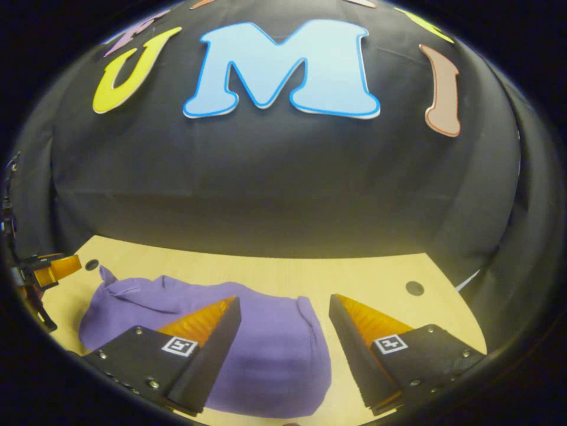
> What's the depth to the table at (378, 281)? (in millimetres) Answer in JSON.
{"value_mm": 365}
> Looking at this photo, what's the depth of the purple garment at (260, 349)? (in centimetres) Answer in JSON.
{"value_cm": 21.2}
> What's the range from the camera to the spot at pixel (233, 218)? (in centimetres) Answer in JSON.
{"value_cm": 37.7}
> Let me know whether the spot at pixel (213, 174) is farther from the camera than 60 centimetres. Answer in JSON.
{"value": false}
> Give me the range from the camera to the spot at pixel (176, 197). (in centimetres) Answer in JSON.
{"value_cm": 35.5}
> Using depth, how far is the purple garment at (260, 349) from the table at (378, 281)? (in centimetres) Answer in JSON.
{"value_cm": 29.8}
